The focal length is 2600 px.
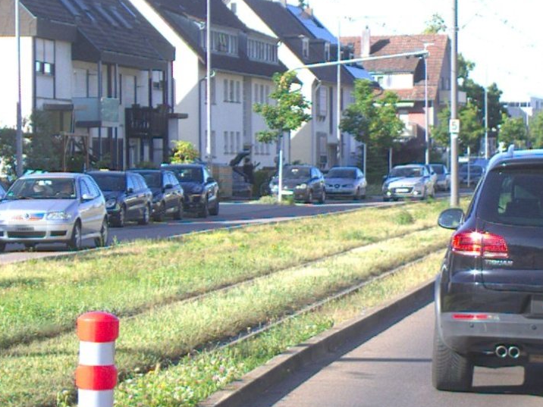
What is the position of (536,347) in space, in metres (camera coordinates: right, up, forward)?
(1.66, -0.89, 16.36)

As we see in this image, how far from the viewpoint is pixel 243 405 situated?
15.3 metres

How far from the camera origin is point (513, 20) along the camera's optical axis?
249 ft

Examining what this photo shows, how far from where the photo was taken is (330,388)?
1782 cm

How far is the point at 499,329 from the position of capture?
1636 centimetres

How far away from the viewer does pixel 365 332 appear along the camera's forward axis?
22.4 m

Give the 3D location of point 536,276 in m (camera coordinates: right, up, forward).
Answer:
(1.67, -0.46, 16.49)

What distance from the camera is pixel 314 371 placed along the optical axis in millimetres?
18810

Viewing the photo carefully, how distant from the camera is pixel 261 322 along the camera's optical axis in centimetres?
2367

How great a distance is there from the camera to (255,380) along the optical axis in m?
16.7

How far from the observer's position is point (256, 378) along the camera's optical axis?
56.2 feet
